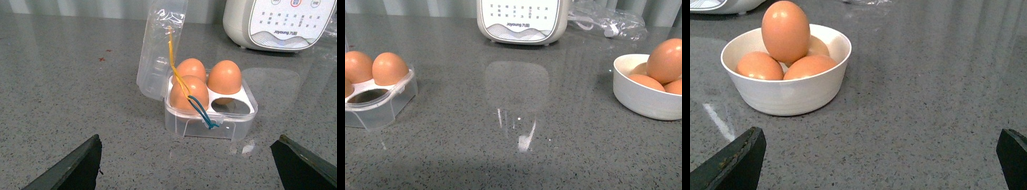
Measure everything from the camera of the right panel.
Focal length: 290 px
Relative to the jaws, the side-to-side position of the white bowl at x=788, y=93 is 6.0 cm to the left.
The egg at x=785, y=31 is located 16.6 cm from the end effector's fingertips.
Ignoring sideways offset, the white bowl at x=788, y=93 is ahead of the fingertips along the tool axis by 11.3 cm.
